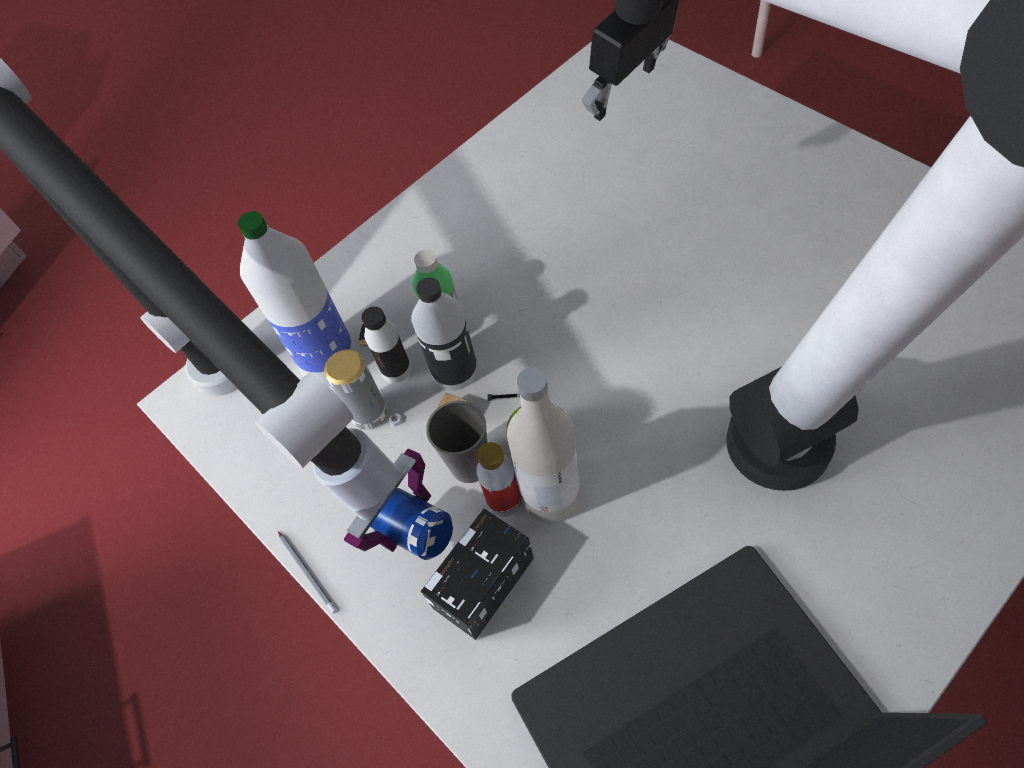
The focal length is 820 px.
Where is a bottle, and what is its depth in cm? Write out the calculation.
Position in the image: (543, 452)
Edge pixels: (511, 451), (574, 439)
Apparent size = √((574 - 511)² + (451 - 439)²) = 64 px
True size ≈ 7.2 cm
Distance = focal length × true size / apparent size = 820 × 7.2 / 64 = 92.2 cm
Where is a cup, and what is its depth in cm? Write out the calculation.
Position in the image: (458, 435)
Edge pixels: (457, 401), (457, 478)
Apparent size = 478 - 401 = 77 px
True size ≈ 10.3 cm
Distance = focal length × true size / apparent size = 820 × 10.3 / 77 = 109.7 cm
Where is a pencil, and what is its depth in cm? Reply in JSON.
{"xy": [307, 573], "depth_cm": 105.2}
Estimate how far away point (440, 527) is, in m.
0.956
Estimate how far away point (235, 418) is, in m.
1.191
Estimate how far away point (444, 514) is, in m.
0.960
